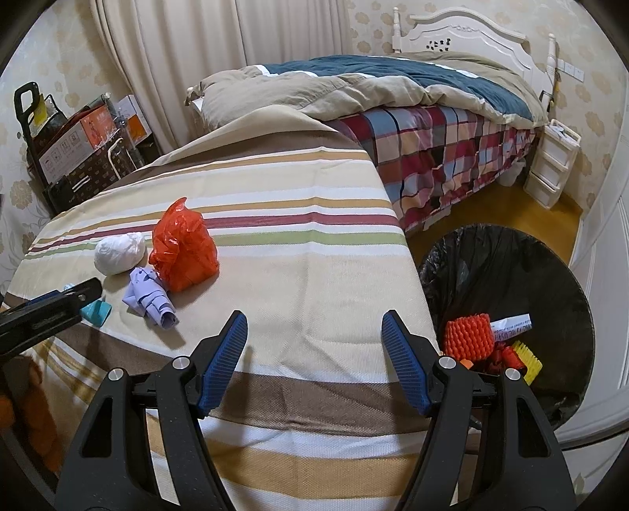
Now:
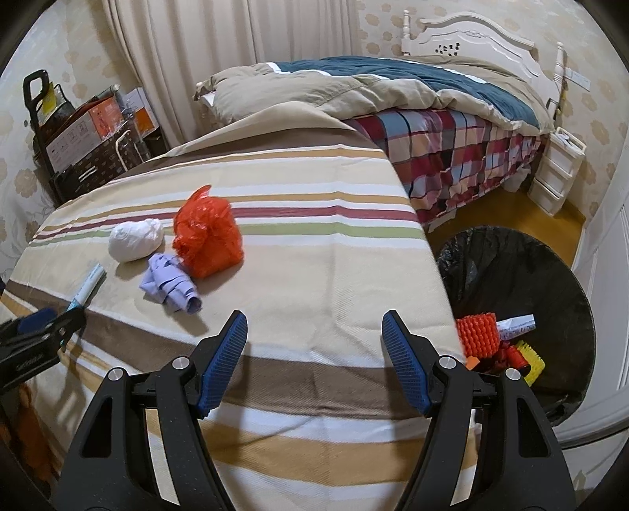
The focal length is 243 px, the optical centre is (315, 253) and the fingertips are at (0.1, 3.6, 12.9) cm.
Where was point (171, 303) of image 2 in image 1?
[150, 317]
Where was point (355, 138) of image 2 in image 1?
[338, 140]
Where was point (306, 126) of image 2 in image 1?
[287, 130]
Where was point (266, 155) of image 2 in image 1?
[247, 161]
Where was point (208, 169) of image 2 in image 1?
[192, 178]
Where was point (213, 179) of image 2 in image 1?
[196, 189]
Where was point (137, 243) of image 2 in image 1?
[119, 257]
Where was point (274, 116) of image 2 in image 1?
[255, 120]
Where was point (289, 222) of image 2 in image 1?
[264, 231]
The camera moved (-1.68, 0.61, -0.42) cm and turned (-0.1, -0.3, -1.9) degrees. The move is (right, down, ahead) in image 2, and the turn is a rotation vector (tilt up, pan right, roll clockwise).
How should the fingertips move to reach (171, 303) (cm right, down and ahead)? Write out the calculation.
In image 1: (150, 317)
Lens distortion: too large to triangulate
Depth: about 14.6 cm
Right of the camera: about -10.1 cm
Down from the camera: about 3.5 cm
Offset = (right, down, depth) - fingertips = (-10.1, 3.5, 14.6) - (0.1, 3.6, 12.9) = (-10.2, -0.1, 1.7) cm
Would the fingertips close on that exact spot? no
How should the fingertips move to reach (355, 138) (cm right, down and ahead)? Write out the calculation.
In image 1: (338, 140)
Lens distortion: too large to triangulate
Depth: about 27.9 cm
Right of the camera: about 5.1 cm
Down from the camera: about -14.5 cm
Offset = (right, down, depth) - fingertips = (5.1, -14.5, 27.9) - (0.1, 3.6, 12.9) = (5.0, -18.1, 15.0) cm
Would the fingertips close on that exact spot? no
